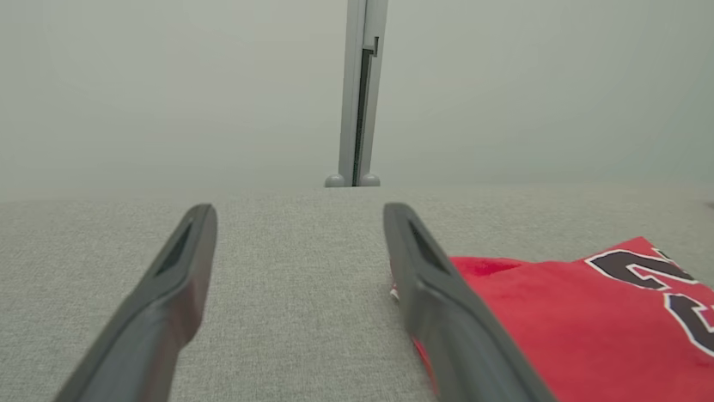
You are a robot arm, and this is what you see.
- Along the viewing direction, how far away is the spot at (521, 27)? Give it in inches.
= 30
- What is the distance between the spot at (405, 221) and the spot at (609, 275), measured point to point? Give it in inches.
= 10
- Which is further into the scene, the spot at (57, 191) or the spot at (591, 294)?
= spot at (57, 191)
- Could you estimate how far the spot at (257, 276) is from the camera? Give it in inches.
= 13
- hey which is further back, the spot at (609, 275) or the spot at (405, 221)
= spot at (609, 275)
